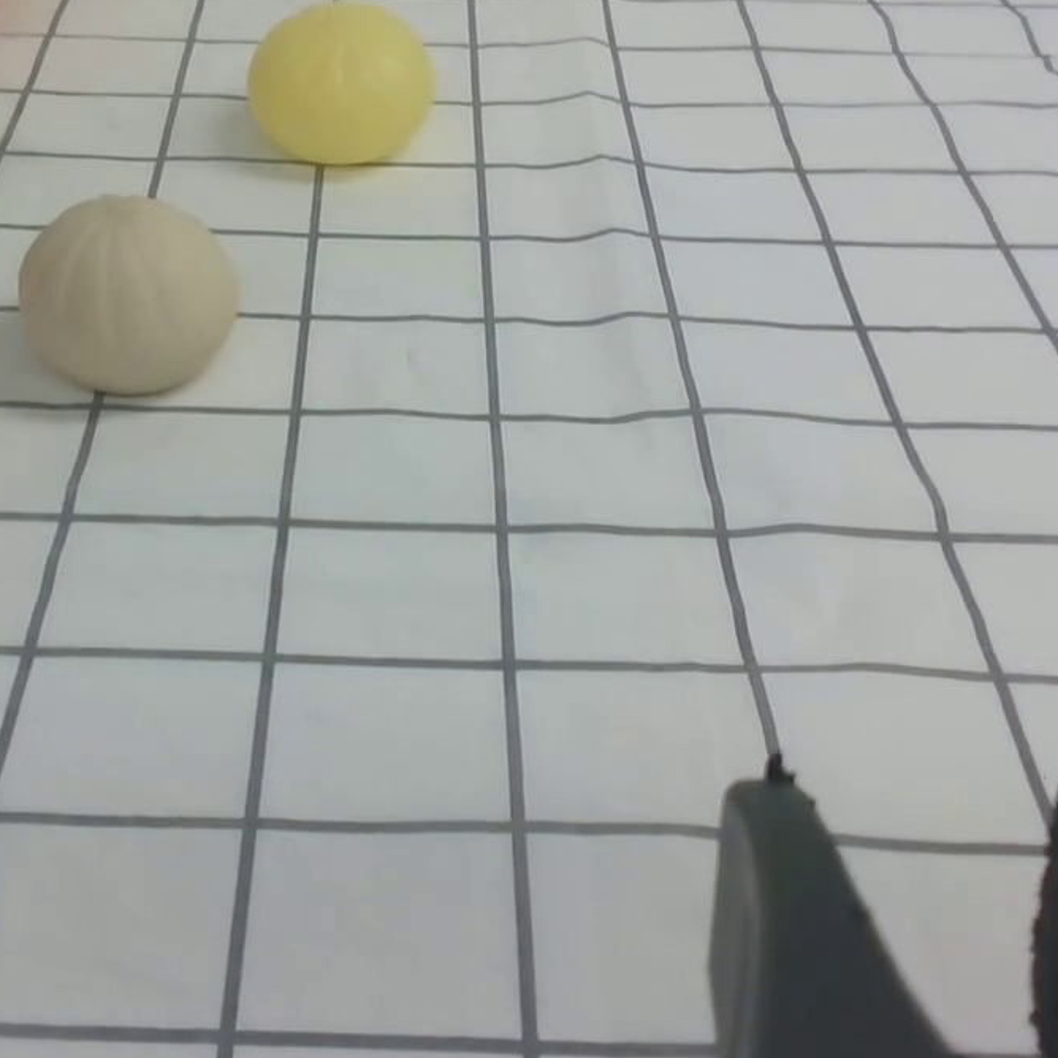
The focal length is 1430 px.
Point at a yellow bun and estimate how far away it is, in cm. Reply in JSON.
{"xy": [344, 64], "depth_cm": 40.8}
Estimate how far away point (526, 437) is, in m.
0.34
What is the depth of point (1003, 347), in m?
0.37
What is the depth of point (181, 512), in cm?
32.0
